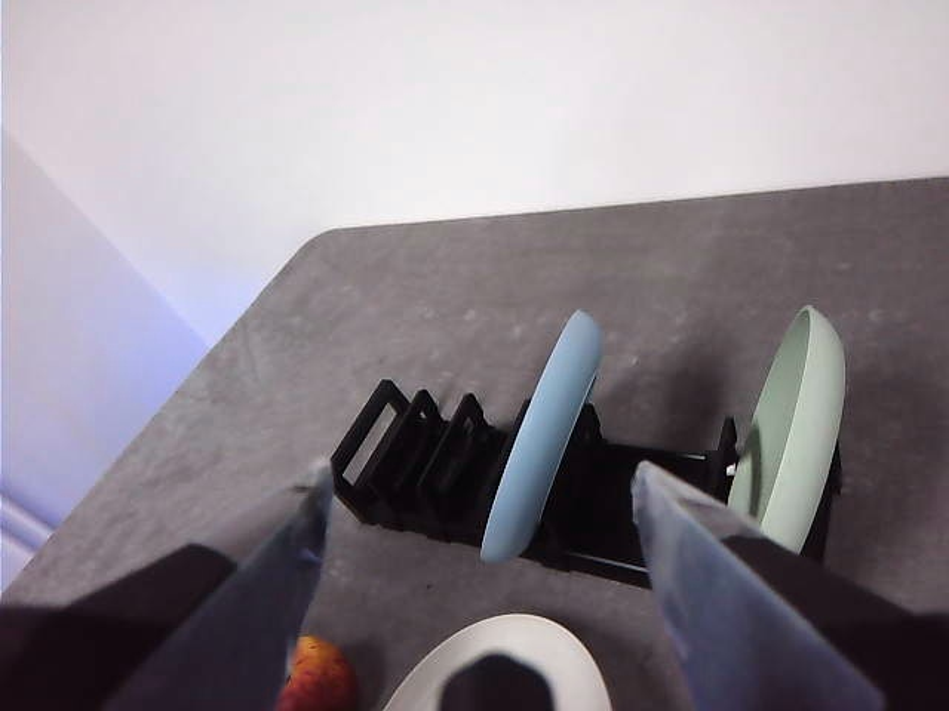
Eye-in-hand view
Query: Q: in the gripper's own frame, how should the end effector translate to align with the cream plate at [564, 648]?
Result: 0.054 meters to the right and 0.282 meters down.
Query: Is the blue plate at [541, 430] at a distance of less than 0.2 meters from the tips of the gripper fingers? (yes/no)
Result: No.
Query: Quick one: in the hand's frame, is the apple up or down from the tool line, and how far?
Result: 0.317 meters down.
Query: How far must I translate sideways so my jaws align with the apple?
Result: 0.121 meters to the left.
Query: how much further does the gripper need to advance to be level with the green plate at [794, 422]
Result: 0.174 meters.
Query: Is the green plate at [794, 422] rightward of where the gripper currently is? (yes/no)
Result: Yes.
